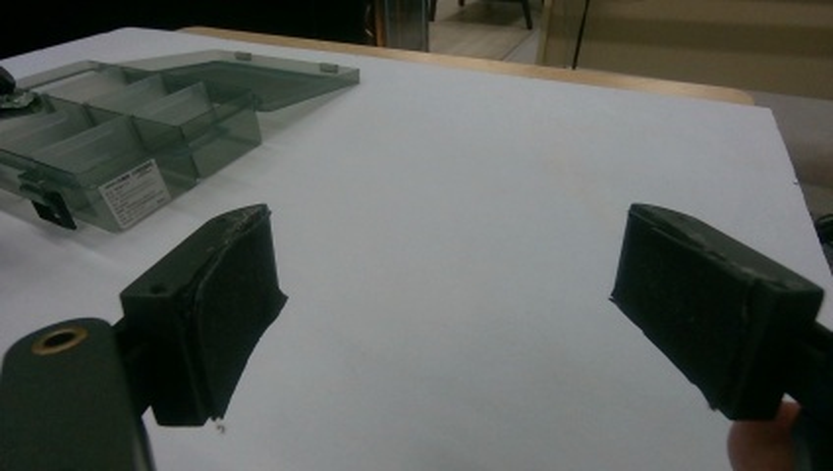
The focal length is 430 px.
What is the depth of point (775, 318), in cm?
6.4
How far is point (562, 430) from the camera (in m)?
0.149
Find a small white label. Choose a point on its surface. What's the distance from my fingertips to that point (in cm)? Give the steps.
Where the fingertips would meet: at (449, 260), depth: about 11.2 cm
Small white label: at (134, 193), depth: about 24.5 cm
Forward = object depth - fingertip depth = 24.5 - 11.2 = 13.3 cm
Right of the fingertips: about -17.1 cm
Down from the fingertips: about -3.1 cm
Total distance = sqrt(forward^2 + right^2 + down^2) = sqrt(13.3^2 + (-17.1)^2 + (-3.1)^2) = 21.9 cm
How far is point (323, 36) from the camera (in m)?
1.449
